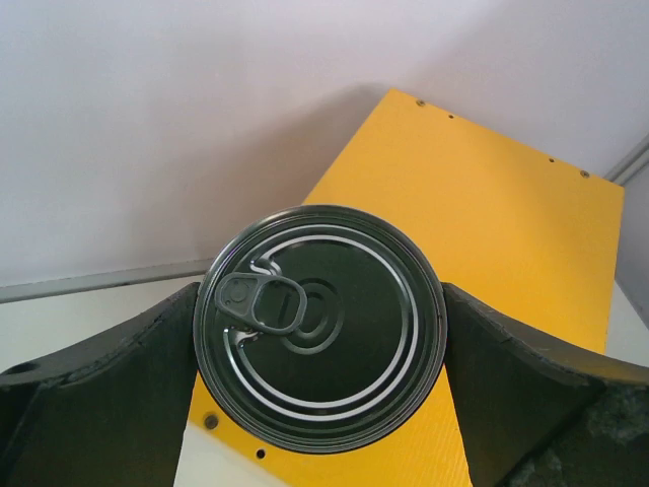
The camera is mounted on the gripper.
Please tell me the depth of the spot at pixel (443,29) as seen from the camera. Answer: About 0.406 meters.
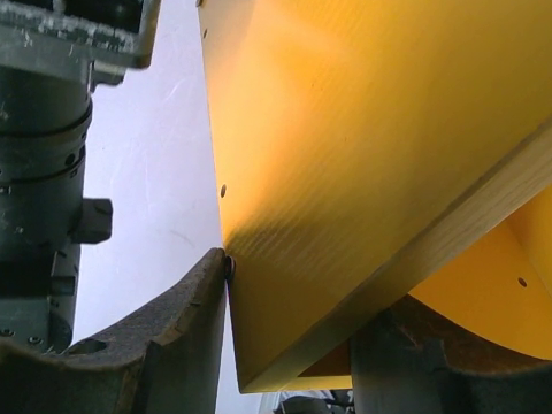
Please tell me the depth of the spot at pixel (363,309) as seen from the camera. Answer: About 0.090 meters.
